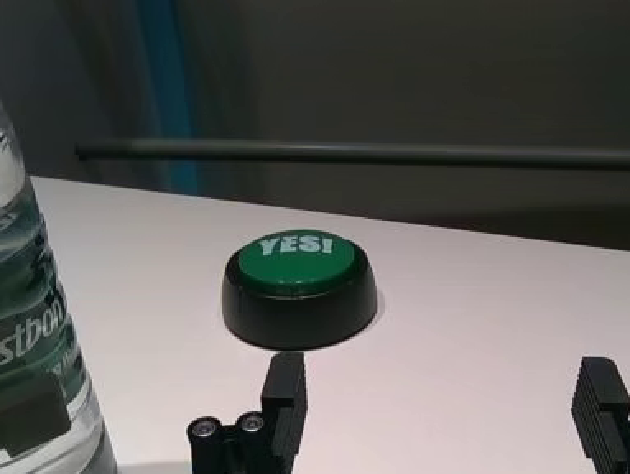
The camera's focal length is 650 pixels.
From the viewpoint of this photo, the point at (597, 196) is 865 millimeters away.
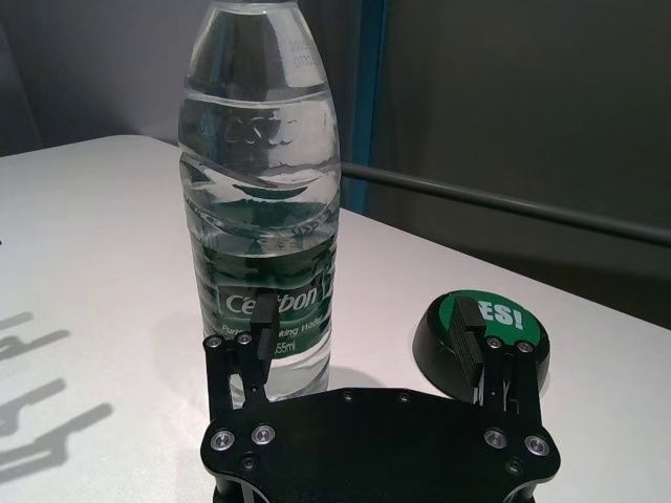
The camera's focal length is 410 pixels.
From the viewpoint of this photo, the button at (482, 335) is 156 millimeters away.
